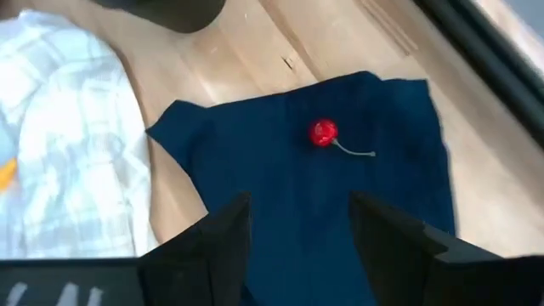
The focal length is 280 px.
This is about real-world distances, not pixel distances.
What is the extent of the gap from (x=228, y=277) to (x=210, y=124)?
6.41 inches

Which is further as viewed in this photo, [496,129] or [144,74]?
[144,74]

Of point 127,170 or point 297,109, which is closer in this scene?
point 297,109

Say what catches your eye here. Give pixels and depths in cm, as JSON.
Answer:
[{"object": "red berry", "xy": [321, 133], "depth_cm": 21.5}]

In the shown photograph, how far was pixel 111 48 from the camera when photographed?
29.3 cm

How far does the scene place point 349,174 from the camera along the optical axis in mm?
222

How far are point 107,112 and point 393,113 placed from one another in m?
0.26

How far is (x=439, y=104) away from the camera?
21.0 centimetres

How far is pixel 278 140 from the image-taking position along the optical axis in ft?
0.77

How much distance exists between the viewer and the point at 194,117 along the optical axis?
0.23 metres

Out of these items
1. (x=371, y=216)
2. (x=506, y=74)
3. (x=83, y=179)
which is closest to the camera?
(x=371, y=216)

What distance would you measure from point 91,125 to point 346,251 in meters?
0.26

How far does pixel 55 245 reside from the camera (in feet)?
0.92

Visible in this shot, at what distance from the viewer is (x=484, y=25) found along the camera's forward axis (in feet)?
0.63

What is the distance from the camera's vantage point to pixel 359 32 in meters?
0.23

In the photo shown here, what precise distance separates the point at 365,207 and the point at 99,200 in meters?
0.25

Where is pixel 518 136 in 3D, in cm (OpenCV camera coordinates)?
(17.3, -1.2, 19.5)

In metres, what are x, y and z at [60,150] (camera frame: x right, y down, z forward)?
(-0.219, -0.003, 0.275)
